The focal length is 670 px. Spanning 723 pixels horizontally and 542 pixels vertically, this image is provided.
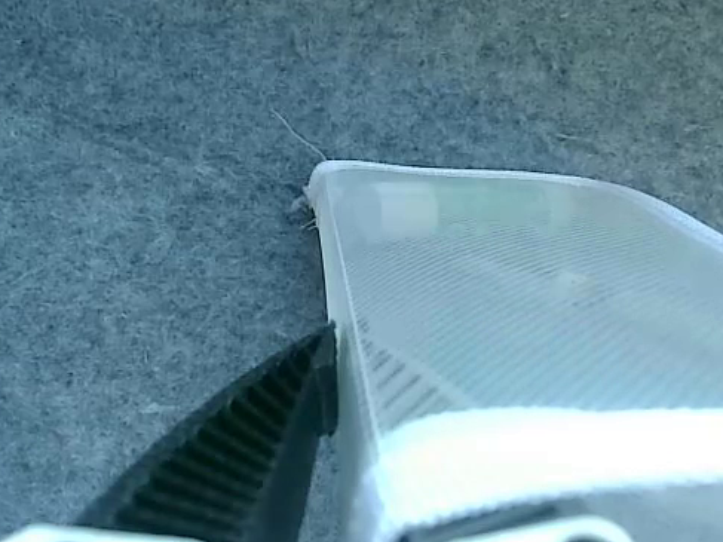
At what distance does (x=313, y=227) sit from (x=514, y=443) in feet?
0.669

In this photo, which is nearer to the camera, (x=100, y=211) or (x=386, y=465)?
(x=386, y=465)

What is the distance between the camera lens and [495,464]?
9.4 cm

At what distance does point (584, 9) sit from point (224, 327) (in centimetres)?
21.6

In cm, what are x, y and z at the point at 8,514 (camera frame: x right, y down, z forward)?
(-14.4, 9.9, 27.9)

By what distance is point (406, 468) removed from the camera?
9.2 cm

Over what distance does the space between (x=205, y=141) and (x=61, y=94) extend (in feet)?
0.212

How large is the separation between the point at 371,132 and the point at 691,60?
0.150m

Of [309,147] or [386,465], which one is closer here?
[386,465]

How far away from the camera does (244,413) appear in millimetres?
109

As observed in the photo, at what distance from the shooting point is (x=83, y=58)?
0.289 metres

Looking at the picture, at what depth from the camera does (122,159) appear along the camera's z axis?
0.289 m

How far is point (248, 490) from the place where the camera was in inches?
3.67

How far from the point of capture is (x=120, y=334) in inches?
11.20

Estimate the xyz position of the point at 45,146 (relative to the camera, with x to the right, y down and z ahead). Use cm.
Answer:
(-13.6, -5.4, 28.7)

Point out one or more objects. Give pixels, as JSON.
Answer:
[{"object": "pouch", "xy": [551, 309]}]

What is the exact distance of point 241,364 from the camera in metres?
0.285
